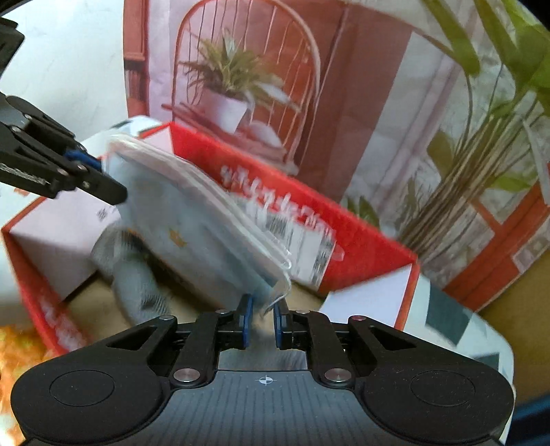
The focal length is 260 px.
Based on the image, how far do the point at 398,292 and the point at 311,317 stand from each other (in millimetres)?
134

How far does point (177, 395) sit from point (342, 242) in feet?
0.680

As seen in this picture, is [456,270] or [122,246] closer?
[122,246]

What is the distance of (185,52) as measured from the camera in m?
0.490

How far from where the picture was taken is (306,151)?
0.494 metres

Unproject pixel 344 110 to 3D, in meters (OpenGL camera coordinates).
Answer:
(0.136, 0.224, -0.392)

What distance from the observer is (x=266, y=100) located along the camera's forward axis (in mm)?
462

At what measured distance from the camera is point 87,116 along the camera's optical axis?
0.861m

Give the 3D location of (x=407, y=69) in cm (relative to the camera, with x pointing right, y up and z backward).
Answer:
(21.3, 25.6, -28.0)

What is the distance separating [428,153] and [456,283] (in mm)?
270

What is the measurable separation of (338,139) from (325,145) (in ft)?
0.107

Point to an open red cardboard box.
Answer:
(360, 247)

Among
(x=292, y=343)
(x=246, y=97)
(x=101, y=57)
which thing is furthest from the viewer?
(x=101, y=57)

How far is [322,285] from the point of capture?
281 millimetres

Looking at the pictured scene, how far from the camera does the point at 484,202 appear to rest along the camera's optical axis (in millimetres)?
308

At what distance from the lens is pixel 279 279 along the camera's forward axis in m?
0.132

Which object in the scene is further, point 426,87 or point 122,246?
point 426,87

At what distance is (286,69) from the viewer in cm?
39.5
